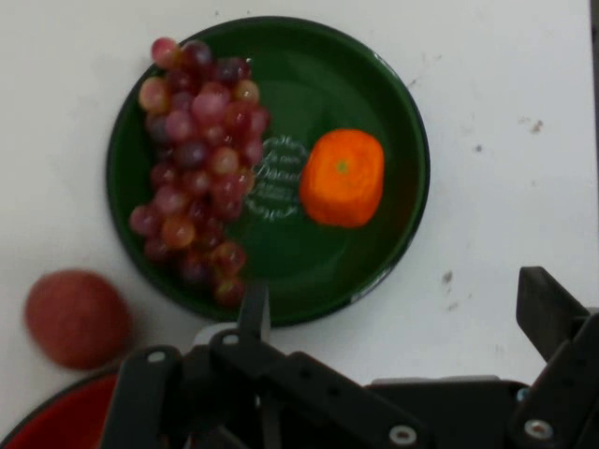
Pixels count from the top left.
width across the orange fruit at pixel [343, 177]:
53 millimetres.
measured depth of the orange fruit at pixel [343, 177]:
357 millimetres.
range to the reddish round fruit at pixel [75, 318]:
336 millimetres.
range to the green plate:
404 millimetres.
